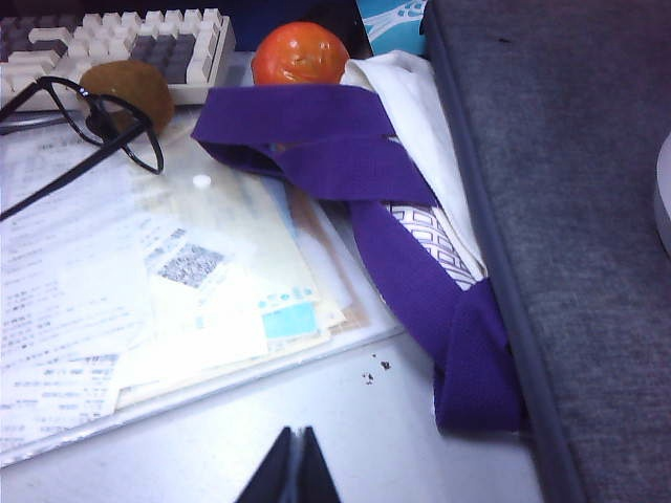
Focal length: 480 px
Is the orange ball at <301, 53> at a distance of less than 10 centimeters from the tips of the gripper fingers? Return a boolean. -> False
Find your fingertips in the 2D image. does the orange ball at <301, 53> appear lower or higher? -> Higher
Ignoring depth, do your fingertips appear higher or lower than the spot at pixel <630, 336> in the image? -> Lower
